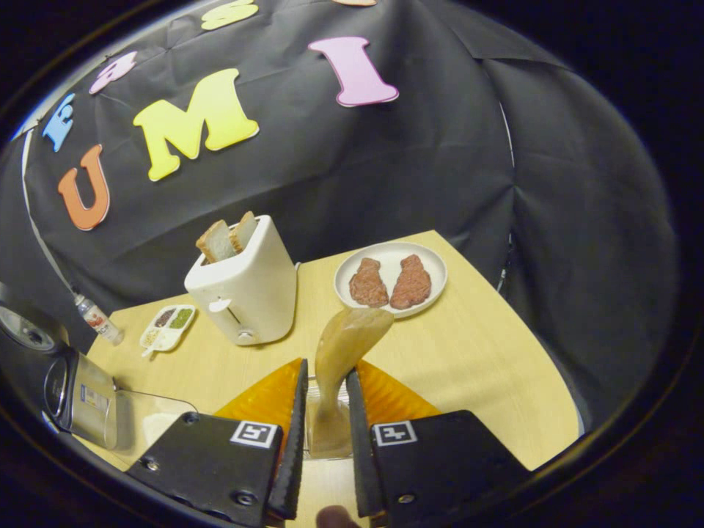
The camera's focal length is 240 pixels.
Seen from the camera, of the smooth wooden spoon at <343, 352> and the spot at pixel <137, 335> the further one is the spot at pixel <137, 335>.
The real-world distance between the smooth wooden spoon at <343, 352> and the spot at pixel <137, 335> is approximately 0.671 metres.
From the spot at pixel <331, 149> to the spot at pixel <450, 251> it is 0.394 metres.
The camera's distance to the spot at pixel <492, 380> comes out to 0.218 metres.
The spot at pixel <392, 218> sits 0.642 metres from the camera.
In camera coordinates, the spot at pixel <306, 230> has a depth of 0.616 metres.
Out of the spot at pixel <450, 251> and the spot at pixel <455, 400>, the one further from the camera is the spot at pixel <450, 251>.
